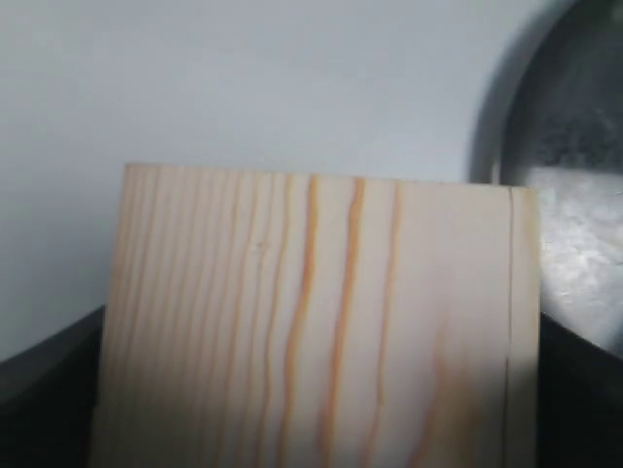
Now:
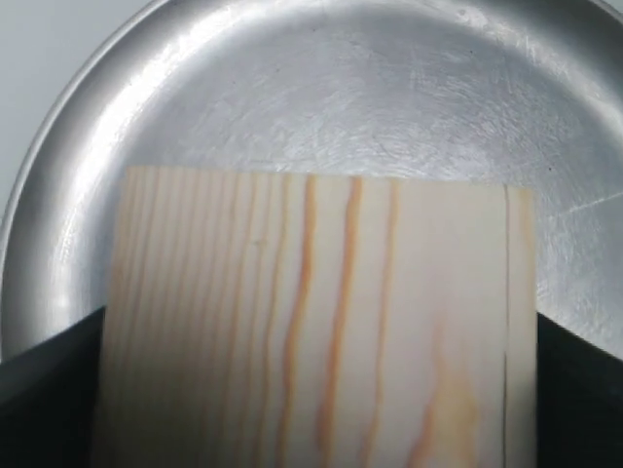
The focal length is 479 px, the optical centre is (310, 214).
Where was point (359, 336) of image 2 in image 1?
moved
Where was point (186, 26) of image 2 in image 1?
out of view
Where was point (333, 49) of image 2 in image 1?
out of view
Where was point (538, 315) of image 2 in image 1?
on the gripper
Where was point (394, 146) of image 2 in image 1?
out of view
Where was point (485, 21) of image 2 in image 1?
out of view
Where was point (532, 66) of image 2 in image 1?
out of view
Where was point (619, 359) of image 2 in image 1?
on the gripper
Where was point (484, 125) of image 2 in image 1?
out of view
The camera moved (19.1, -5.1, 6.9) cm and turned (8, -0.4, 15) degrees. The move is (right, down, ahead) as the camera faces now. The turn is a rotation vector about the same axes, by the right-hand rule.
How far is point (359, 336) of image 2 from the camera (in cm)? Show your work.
In image 1: it moved, so can't triangulate
Estimated depth ≈ 8.3 cm
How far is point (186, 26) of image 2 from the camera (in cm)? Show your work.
In image 1: out of view, so can't triangulate
Estimated depth ≈ 19.1 cm
